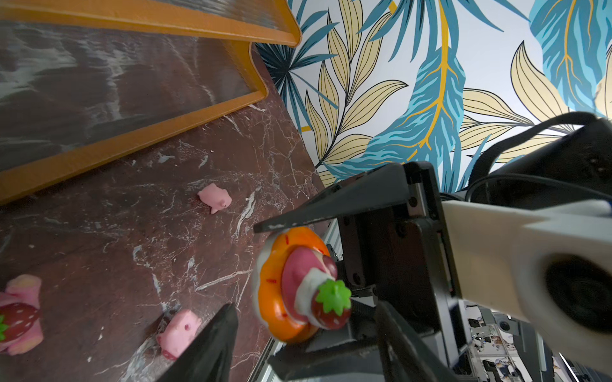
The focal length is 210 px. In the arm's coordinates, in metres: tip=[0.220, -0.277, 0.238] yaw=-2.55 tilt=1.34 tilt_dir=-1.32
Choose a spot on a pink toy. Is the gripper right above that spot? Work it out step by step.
Pink toy: pixel (298, 284)
Going straight down, the gripper lands at: (305, 311)
Error right in the image: about -0.009 m
Error up in the image: about 0.008 m
Image right, in the arm's axes = (cos(yaw), sin(yaw)) = (cos(-2.55), sin(-2.55)) = (-0.830, -0.558)
Image up, in the arm's axes = (-sin(yaw), cos(yaw)) = (0.558, -0.830)
Move = error right * image right + error up * image up = -0.009 * (-0.830, -0.558) + 0.008 * (0.558, -0.830) = (0.012, -0.002) m
Goal = tip + move = (0.220, -0.277) + (0.012, -0.002) = (0.232, -0.279) m
Distance to move = sqrt(0.012^2 + (-0.002)^2) = 0.012 m
Lined up (within 0.02 m)? 0.012 < 0.02, so yes
